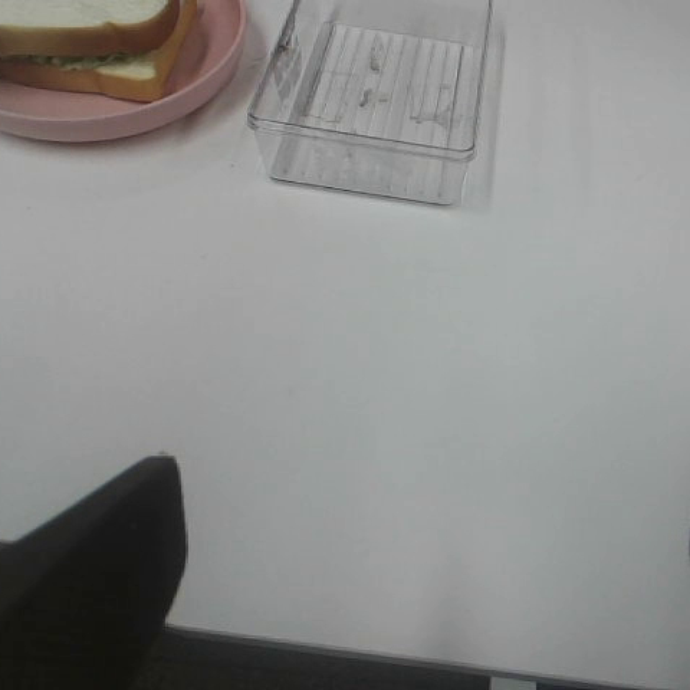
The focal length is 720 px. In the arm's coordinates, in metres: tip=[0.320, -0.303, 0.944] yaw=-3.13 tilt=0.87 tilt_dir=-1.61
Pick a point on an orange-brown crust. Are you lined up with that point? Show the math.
Orange-brown crust: pixel (104, 39)
Where the gripper would land if lowered vertically: (393, 635)
Offset right in the picture ≈ -0.187 m
Offset up in the picture ≈ 0.338 m
Picture right, in the arm's axes = (cos(yaw), sin(yaw)) = (cos(-3.13), sin(-3.13)) = (-1.000, -0.012)
Picture up, in the arm's axes = (-sin(yaw), cos(yaw)) = (0.012, -1.000)
Move = offset right × picture right + offset up × picture up = -0.187 × (-1.000, -0.012) + 0.338 × (0.012, -1.000) = (0.191, -0.336) m
New position = tip + move = (0.320, -0.303) + (0.191, -0.336) = (0.511, -0.639) m
Length of the move = √(0.191² + (-0.336)²) = 0.386 m
Lined up (within 0.02 m)? 0.386 ≥ 0.02, so no
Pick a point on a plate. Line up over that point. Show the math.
Plate: pixel (25, 111)
Where the gripper would land if lowered vertically: (393, 635)
Offset right in the picture ≈ -0.234 m
Offset up in the picture ≈ 0.300 m
Picture right, in the arm's axes = (cos(yaw), sin(yaw)) = (cos(-3.13), sin(-3.13)) = (-1.000, -0.012)
Picture up, in the arm's axes = (-sin(yaw), cos(yaw)) = (0.012, -1.000)
Move = offset right × picture right + offset up × picture up = -0.234 × (-1.000, -0.012) + 0.300 × (0.012, -1.000) = (0.238, -0.297) m
New position = tip + move = (0.320, -0.303) + (0.238, -0.297) = (0.558, -0.600) m
Length of the move = √(0.238² + (-0.297)²) = 0.381 m
Lined up already (within 0.02 m)? 0.381 ≥ 0.02, so no
